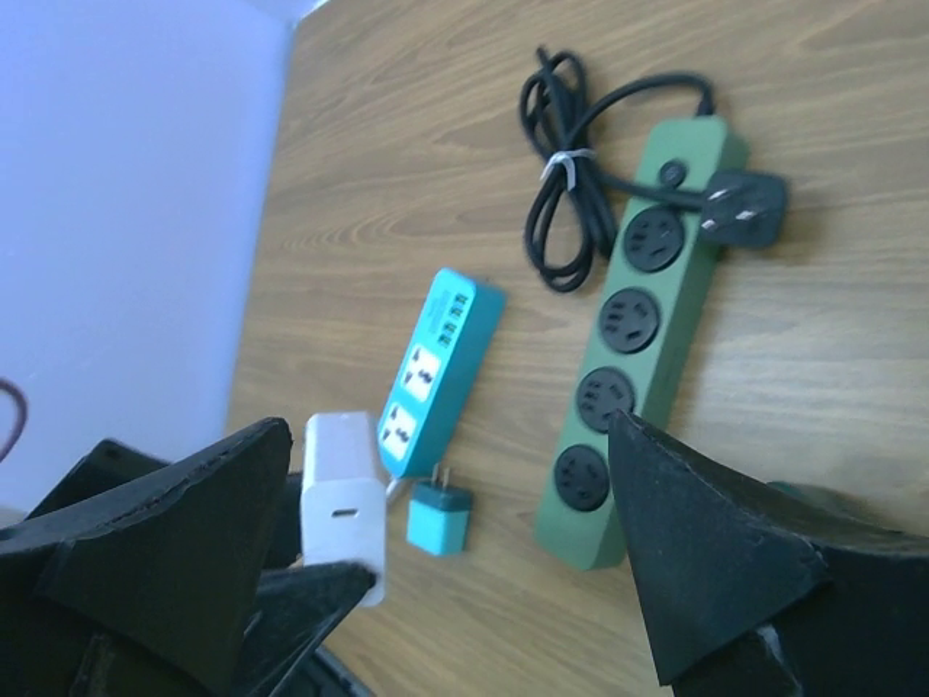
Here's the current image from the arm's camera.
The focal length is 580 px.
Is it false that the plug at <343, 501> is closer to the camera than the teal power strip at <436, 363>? no
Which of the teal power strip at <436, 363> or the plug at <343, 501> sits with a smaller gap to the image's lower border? the plug
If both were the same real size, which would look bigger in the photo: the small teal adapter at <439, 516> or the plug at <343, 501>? the plug
